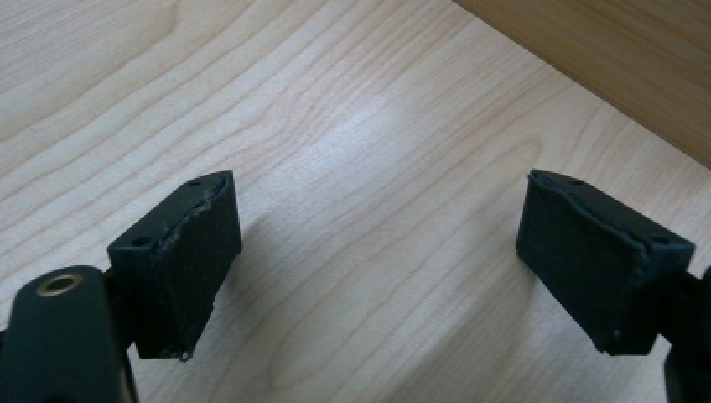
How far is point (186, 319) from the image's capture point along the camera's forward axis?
0.226ft

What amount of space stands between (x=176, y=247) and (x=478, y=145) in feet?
0.294

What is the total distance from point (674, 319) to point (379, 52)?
10.9cm

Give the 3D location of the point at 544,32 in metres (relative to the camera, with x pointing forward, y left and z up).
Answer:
(0.121, -0.063, 0.056)

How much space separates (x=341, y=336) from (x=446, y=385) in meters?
0.028

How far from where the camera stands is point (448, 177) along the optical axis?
110 mm

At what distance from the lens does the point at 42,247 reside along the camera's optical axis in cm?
10.1

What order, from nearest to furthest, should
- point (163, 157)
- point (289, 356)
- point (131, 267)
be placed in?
point (131, 267)
point (289, 356)
point (163, 157)

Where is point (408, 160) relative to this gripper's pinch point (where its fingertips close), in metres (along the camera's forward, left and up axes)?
(0.000, -0.006, 0.015)

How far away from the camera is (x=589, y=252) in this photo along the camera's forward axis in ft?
0.233

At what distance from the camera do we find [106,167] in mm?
111

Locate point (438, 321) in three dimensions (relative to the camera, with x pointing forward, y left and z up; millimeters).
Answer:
(94, -21, -31)

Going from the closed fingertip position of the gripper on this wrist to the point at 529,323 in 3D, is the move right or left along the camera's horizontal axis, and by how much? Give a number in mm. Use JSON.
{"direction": "right", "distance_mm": 35}

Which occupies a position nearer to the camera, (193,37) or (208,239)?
(208,239)

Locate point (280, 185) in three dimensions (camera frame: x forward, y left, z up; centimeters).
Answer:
(10.9, 2.2, 0.5)

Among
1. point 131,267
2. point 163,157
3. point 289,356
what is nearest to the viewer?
point 131,267

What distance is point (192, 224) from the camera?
7.1cm

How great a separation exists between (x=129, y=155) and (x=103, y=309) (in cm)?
7.2

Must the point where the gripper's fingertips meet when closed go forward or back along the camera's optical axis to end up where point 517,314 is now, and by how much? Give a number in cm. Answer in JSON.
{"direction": "back", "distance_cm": 1.7}

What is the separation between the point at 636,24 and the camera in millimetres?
100

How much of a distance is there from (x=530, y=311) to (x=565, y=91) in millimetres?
76

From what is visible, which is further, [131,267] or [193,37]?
[193,37]

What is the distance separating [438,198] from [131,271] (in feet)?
0.257

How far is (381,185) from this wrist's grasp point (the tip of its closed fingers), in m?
0.008

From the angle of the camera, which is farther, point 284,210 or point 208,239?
point 284,210

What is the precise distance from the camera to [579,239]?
0.241 feet

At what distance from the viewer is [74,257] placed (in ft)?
0.329
